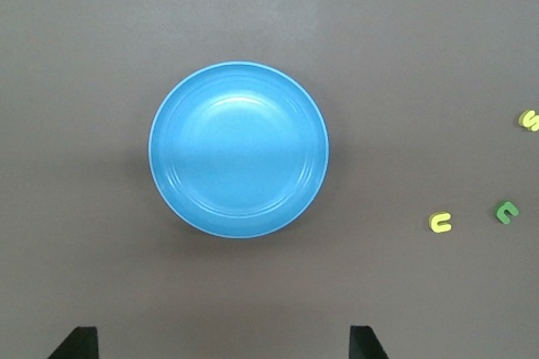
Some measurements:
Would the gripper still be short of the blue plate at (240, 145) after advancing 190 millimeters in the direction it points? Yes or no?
yes

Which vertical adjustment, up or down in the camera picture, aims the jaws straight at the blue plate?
up

